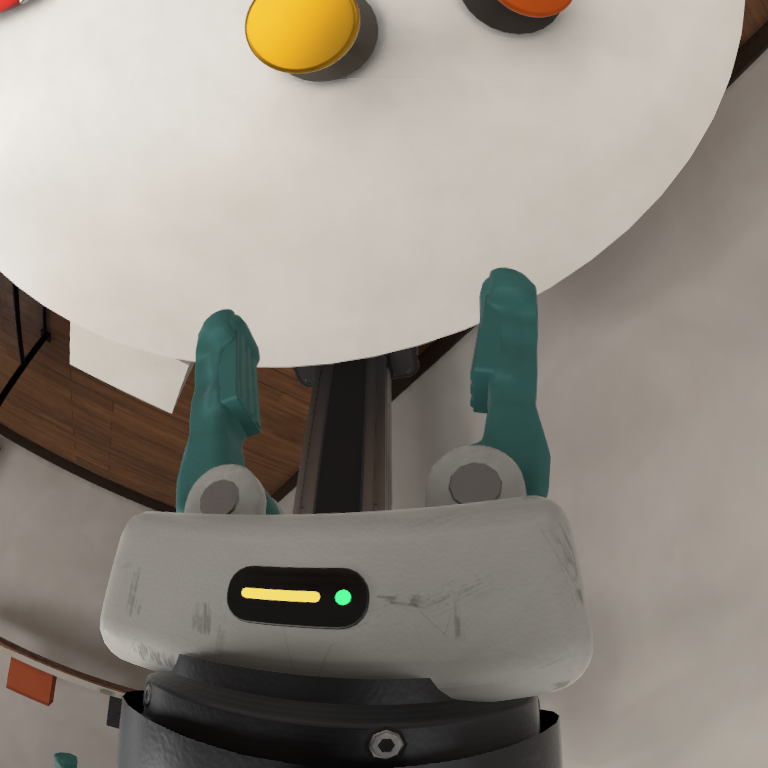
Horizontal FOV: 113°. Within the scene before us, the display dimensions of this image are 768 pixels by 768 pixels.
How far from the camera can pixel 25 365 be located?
125.5 centimetres

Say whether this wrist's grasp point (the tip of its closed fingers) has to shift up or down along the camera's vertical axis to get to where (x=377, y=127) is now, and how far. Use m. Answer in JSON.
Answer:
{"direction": "up", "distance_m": 0.216}

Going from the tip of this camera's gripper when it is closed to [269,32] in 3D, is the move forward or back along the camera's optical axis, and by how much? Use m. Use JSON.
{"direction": "forward", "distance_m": 0.050}

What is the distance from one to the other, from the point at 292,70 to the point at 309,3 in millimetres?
50

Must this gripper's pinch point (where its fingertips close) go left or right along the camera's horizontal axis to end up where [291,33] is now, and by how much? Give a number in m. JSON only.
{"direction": "left", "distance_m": 0.052}

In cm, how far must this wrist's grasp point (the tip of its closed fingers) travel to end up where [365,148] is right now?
28.6

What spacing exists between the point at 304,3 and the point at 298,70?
49mm

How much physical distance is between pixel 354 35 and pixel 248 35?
0.229 feet

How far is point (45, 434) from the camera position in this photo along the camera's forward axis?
205.0 centimetres

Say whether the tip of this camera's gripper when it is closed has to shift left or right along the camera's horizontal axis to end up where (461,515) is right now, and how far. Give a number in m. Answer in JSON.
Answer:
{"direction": "right", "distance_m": 0.017}

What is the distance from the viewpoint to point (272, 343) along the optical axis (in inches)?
19.79

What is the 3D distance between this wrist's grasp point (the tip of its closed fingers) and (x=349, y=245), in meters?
0.310

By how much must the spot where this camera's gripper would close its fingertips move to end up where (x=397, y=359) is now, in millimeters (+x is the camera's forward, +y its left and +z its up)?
(1089, -49, 54)

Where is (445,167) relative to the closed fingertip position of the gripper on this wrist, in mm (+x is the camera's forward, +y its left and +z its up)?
(216, -67, 188)

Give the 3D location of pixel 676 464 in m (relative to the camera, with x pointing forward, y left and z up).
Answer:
(0.551, -0.523, -0.144)

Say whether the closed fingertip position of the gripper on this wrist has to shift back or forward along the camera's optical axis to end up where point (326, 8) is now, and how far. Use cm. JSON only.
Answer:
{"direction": "forward", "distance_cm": 4.1}

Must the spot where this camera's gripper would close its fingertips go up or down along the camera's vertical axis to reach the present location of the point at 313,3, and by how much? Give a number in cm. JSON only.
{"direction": "up", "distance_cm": 21.6}

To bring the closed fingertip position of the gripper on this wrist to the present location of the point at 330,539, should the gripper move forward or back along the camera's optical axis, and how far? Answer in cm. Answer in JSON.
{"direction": "back", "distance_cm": 7.3}

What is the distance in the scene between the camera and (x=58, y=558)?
1869 mm

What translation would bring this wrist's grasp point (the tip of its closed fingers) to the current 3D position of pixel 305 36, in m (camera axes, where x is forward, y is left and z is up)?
(0.055, 0.043, 0.199)
